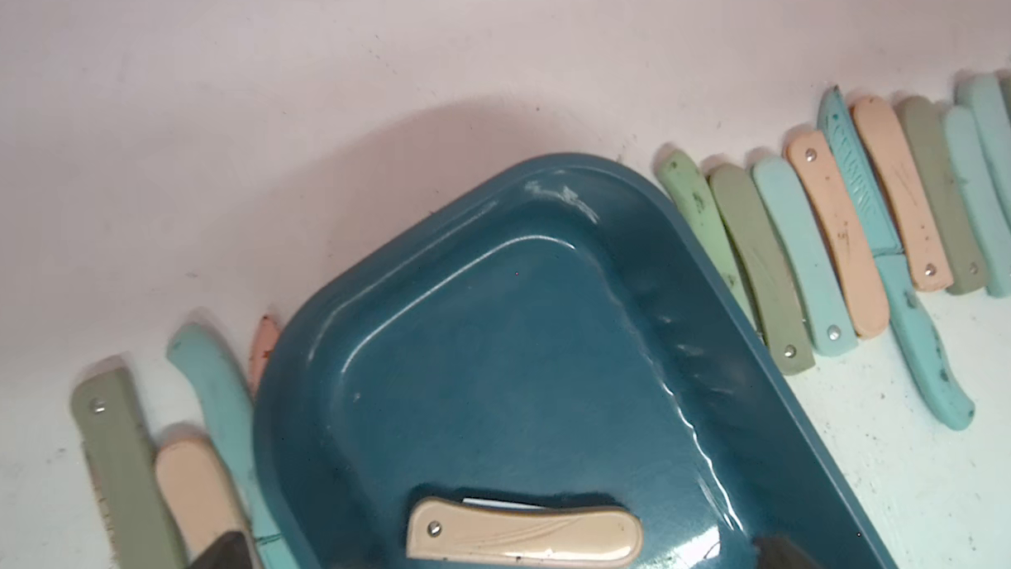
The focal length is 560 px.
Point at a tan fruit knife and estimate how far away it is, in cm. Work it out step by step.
Location: (472, 530)
Endpoints: (407, 526), (643, 541)
Apparent size = √((643 − 407)² + (541 − 526)²) = 236 px
Physical size ≈ 10.0 cm
Depth = focal length × physical size ÷ apparent size = 560 × 10.0 ÷ 236 = 23.7 cm
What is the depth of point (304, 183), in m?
0.24
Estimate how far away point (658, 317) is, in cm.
24.1
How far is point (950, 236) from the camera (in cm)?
28.1
